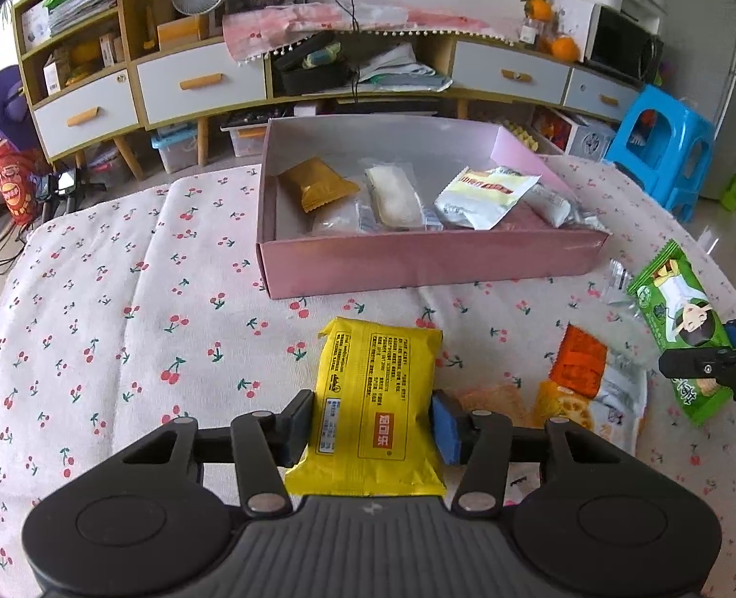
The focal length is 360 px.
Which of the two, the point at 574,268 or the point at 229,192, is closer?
the point at 574,268

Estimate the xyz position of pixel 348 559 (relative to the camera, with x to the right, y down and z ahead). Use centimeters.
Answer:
(-0.3, 3.9, 4.4)

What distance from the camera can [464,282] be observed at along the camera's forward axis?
0.236 metres

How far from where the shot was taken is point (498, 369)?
0.636ft

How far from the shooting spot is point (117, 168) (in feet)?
2.937

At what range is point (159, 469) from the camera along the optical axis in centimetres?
6.3

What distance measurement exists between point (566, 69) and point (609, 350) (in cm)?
125.2

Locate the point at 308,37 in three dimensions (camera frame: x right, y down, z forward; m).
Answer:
(-0.160, -0.707, 0.762)

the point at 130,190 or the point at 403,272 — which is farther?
the point at 130,190

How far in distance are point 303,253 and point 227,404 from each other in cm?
9.0

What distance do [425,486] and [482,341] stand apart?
112mm

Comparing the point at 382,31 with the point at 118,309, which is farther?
the point at 382,31

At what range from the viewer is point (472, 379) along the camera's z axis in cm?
18.7

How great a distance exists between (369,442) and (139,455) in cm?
8.1

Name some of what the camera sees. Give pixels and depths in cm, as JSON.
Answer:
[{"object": "yellow packet", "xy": [377, 414], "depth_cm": 13.2}, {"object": "pink box", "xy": [422, 265], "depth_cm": 21.7}, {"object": "cherry-print cloth", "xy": [134, 325], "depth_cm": 20.0}]

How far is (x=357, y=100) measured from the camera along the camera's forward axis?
0.937 m

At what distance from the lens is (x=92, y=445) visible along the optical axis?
0.144 metres

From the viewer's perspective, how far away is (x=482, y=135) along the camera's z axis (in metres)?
0.355
